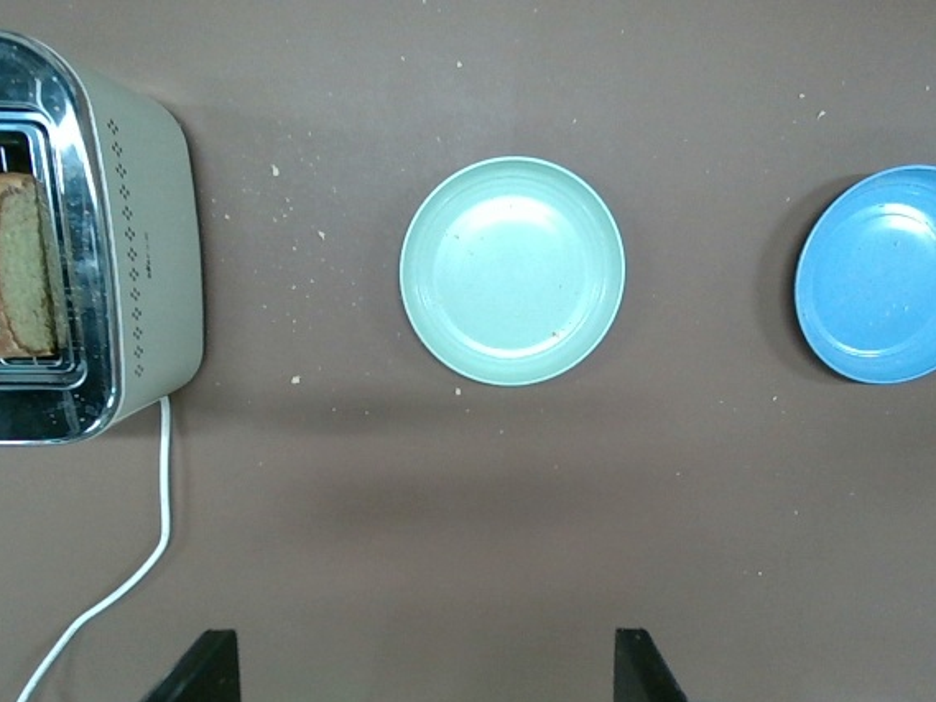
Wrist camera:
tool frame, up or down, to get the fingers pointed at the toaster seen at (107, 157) Up.
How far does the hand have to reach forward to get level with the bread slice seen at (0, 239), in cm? 19.2 centimetres.
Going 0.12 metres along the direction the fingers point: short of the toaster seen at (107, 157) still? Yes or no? Yes.
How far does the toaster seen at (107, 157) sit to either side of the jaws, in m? 0.215 metres left.
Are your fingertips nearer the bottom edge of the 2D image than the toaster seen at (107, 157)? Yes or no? Yes.
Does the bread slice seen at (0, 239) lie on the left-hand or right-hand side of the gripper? Left.
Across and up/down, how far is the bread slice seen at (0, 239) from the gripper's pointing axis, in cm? 24.5 centimetres left / 13.5 centimetres up.
